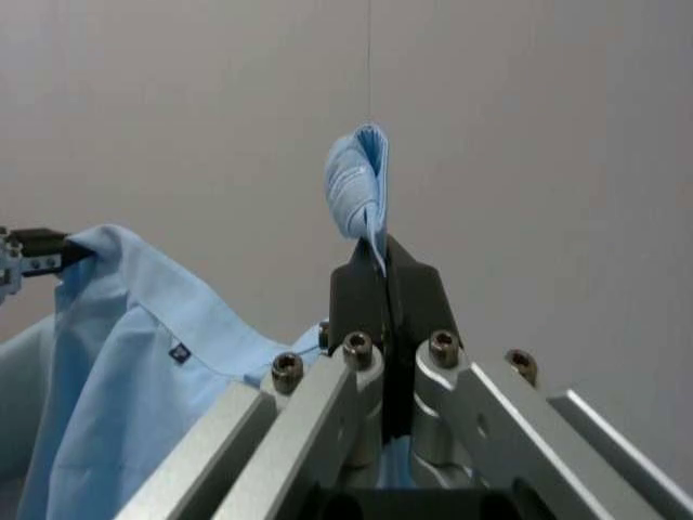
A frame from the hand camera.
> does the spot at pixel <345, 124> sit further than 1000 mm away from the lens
nope
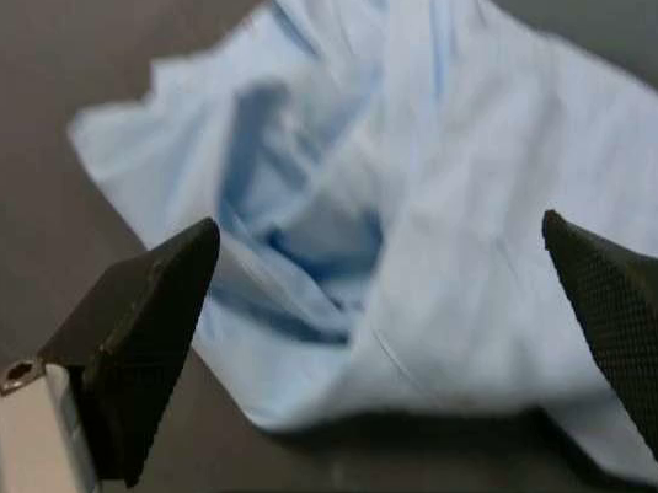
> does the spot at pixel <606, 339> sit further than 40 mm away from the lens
yep
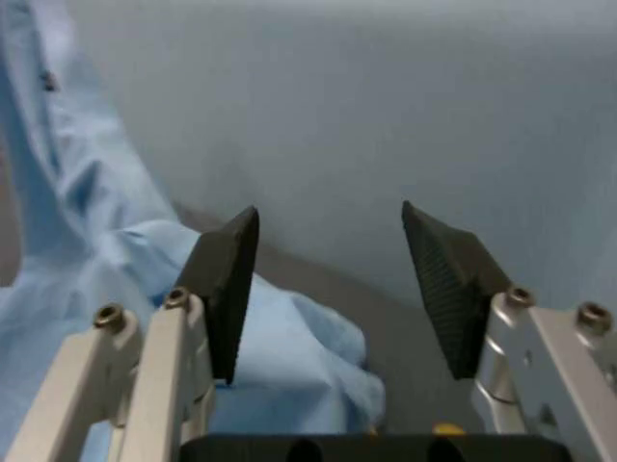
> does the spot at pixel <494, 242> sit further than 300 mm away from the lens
yep
